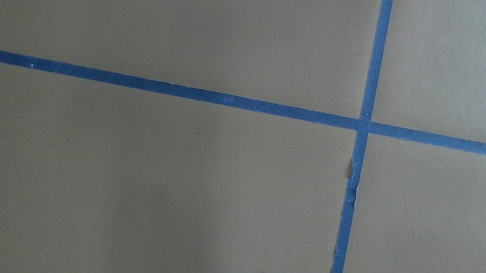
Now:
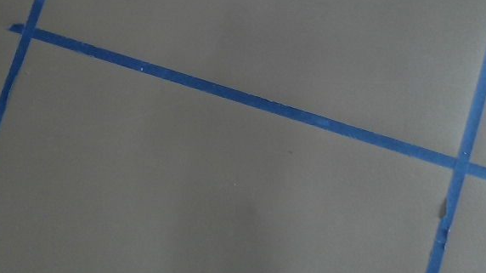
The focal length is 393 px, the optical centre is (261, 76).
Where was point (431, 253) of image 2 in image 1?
[342, 212]
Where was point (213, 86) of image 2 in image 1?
[111, 75]
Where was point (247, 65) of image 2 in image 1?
[145, 50]
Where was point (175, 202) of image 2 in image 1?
[85, 198]
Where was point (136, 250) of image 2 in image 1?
[50, 251]
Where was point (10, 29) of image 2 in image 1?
out of view
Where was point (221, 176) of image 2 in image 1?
[130, 165]
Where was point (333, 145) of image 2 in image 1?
[240, 120]
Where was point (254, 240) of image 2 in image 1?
[171, 224]
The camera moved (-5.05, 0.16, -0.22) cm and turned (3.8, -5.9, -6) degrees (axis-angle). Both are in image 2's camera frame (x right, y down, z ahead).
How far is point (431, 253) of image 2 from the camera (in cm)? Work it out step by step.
In image 1: (342, 212)
Lens distortion: small
Without the rotation = (342, 212) rotated by (-3.8, 5.9, 6) degrees = (371, 256)
Shift in x = 371 - 431 = -60 px
Pixels from centre = 371 - 261 = 110 px
Depth = (focal length · move right - pixels from centre · move ahead) / shift = (393 · (-5.05) - 110 · (-0.22)) / (-60) = (-1984.65 - (-24.2)) / (-60) = -1960.45 / (-60) = 32.7 cm
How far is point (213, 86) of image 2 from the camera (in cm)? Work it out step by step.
In image 1: (111, 75)
Lens distortion: small
Without the rotation = (111, 75) rotated by (-3.8, 5.9, 6) degrees = (155, 88)
Shift in x = 155 - 213 = -58 px
Pixels from centre = 155 - 261 = -106 px
Depth = (focal length · move right - pixels from centre · move ahead) / shift = (393 · (-5.05) - (-106) · (-0.22)) / (-58) = (-1984.65 - 23.32) / (-58) = -2007.97 / (-58) = 34.6 cm
